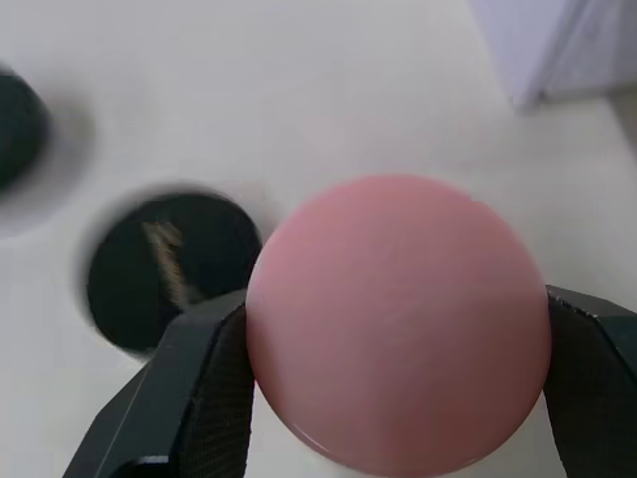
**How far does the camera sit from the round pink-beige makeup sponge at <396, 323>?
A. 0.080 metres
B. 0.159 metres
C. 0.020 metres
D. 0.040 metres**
A

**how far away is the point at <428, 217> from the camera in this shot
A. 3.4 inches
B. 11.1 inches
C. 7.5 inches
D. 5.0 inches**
A

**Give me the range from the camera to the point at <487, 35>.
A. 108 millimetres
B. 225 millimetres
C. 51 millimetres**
B

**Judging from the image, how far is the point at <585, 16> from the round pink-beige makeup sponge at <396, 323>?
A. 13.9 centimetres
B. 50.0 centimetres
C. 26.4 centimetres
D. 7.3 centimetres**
A

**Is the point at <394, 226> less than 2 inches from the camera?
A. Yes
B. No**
B

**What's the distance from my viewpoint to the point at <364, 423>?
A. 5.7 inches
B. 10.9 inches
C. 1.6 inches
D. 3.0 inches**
D

